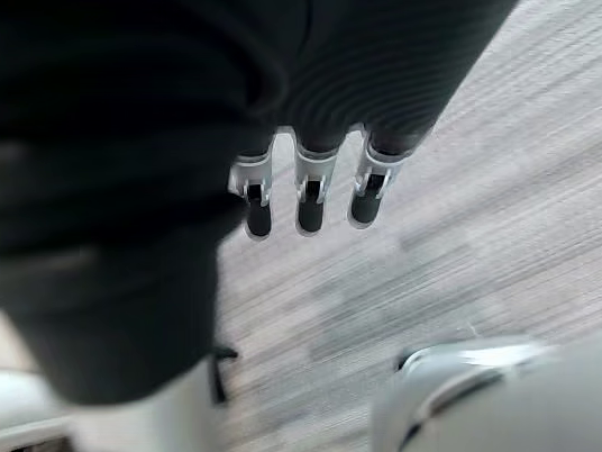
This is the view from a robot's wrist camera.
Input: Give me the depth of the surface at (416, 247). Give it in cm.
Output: 56.8 cm
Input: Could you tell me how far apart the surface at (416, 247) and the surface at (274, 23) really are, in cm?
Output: 55.8 cm
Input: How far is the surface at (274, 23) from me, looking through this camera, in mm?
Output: 48 mm
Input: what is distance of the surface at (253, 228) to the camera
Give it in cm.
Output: 17.5 cm
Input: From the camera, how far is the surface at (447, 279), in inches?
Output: 21.3 in
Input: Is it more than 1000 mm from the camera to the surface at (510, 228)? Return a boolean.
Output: False
